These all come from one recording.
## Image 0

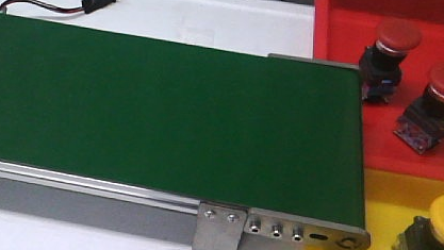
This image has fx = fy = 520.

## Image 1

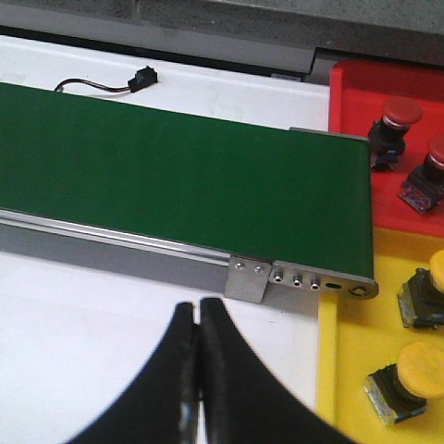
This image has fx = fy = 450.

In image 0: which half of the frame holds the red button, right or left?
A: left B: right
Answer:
B
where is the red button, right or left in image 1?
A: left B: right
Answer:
B
